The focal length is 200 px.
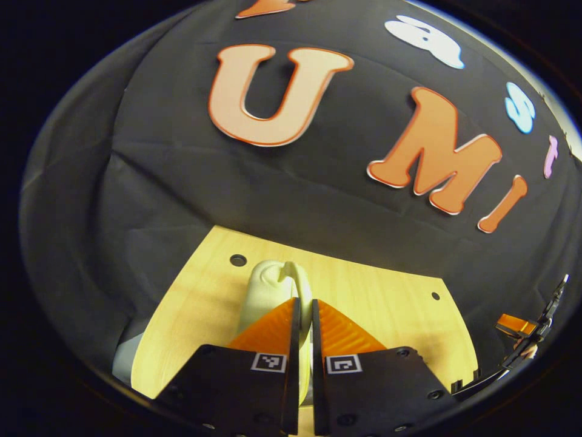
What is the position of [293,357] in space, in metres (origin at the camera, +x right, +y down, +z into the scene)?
(-0.001, 0.075, 0.070)

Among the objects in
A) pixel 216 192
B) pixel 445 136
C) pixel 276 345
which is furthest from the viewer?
pixel 216 192

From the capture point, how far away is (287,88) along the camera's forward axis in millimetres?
362

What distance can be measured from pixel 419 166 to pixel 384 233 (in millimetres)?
293

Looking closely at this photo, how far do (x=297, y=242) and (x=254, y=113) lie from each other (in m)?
0.518

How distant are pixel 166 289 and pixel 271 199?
816mm

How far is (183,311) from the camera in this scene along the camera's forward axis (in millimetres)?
417

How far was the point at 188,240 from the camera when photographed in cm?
77.7

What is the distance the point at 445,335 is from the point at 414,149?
2.618 ft

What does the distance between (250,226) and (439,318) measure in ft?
2.960

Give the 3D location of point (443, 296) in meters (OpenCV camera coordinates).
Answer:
(0.725, 0.427, 0.646)

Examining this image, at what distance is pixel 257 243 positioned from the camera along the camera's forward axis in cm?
75.8

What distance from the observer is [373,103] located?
342 mm

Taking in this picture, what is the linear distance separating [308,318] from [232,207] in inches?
22.77

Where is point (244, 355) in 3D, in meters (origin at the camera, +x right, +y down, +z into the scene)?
(-0.023, 0.070, 0.065)

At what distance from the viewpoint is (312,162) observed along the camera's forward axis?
49.6 cm

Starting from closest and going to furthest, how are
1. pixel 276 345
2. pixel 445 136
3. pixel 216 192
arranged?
pixel 276 345 < pixel 445 136 < pixel 216 192

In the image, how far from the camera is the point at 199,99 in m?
0.388

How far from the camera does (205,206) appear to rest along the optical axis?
0.658 meters

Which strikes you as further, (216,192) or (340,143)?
(216,192)

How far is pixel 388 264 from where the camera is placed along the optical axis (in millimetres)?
722

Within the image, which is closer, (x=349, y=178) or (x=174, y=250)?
(x=349, y=178)
